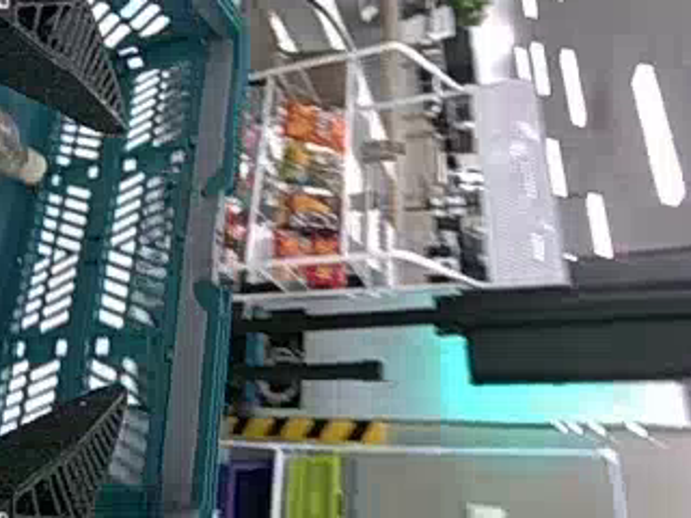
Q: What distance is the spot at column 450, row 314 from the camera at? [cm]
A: 127.2
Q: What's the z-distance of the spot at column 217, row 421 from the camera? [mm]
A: 341
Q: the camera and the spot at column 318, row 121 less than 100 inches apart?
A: yes
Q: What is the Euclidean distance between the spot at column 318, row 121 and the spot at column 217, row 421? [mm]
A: 1416
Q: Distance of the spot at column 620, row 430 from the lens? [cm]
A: 175.2
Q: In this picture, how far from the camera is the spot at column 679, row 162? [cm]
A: 383.5
